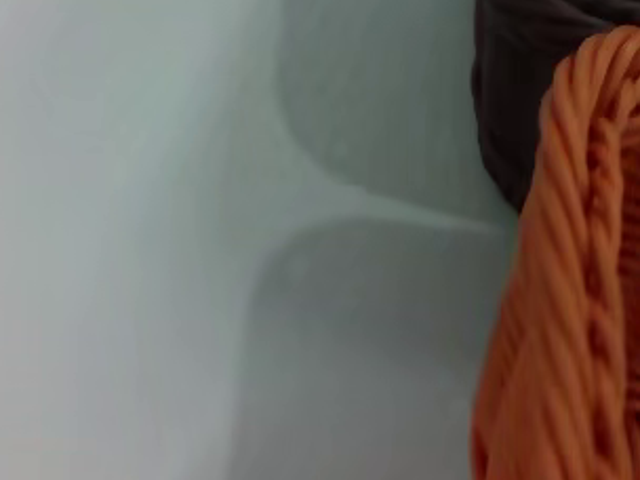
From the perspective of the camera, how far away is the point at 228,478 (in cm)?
32.5

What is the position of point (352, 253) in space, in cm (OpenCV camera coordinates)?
(0.9, 0.4, 36.5)

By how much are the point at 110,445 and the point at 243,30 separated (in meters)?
0.144

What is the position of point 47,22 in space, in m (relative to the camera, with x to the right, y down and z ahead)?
(-0.084, -0.067, 0.394)

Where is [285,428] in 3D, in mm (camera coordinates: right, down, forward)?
(-9, 48, 334)

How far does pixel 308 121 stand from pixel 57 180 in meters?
0.077

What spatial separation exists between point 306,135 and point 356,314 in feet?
0.203

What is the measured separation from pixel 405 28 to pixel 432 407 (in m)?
0.134

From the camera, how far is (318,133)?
386mm

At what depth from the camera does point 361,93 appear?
0.397 m

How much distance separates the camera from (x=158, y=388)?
33.5 centimetres

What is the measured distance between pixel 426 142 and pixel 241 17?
0.239ft

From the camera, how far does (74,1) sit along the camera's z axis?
401 mm

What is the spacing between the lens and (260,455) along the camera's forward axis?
32.9 cm

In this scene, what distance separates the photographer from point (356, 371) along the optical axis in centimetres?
34.5

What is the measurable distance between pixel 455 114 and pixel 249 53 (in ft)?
0.221

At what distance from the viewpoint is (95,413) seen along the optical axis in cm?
33.0

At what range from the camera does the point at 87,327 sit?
342mm
